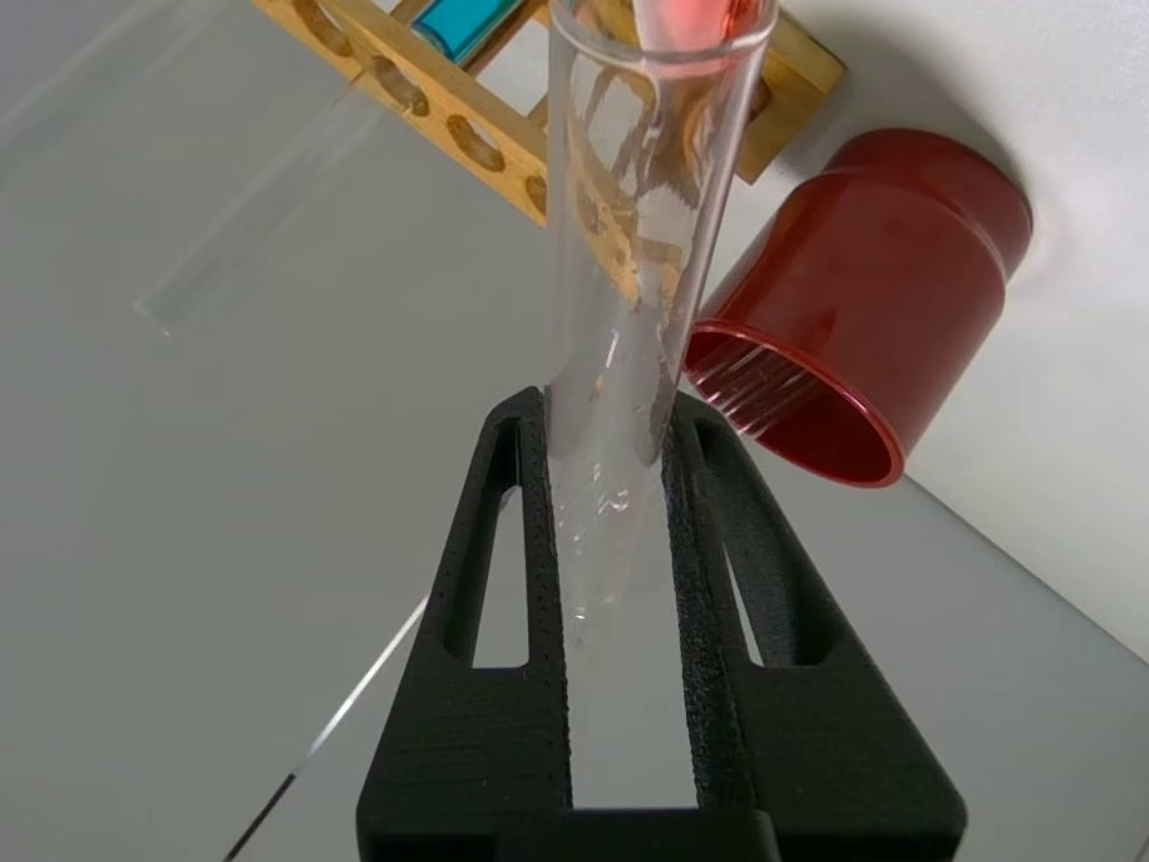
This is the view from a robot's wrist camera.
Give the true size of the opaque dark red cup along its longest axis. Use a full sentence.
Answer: The real-world length of the opaque dark red cup comes to approximately 4.4 in.
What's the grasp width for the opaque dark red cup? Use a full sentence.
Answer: The opaque dark red cup measures 2.9 in across.
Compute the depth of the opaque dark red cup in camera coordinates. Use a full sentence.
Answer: The camera is separated from the opaque dark red cup by 8.8 in.
